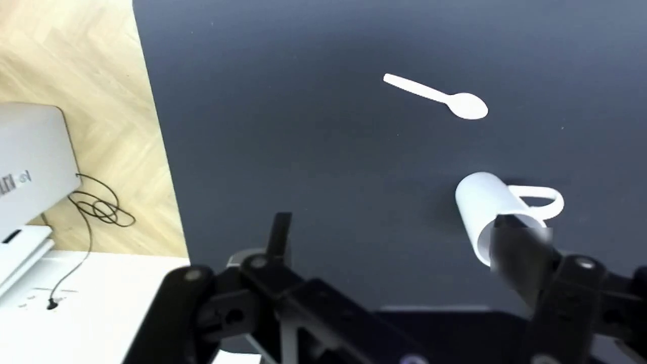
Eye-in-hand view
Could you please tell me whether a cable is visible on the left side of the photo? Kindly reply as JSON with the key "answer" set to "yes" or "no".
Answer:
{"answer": "yes"}
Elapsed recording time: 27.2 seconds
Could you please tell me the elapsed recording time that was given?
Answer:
The elapsed recording time is 27.2 seconds.
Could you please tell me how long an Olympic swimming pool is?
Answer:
An Olympic swimming pool is 50 metres long.
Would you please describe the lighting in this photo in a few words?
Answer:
Bright at left, darker elsewhere
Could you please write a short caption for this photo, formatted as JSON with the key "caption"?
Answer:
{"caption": "A robot gripper reaches over a dark surface holding everyday kitchen items"}
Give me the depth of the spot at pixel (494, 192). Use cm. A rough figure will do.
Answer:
49
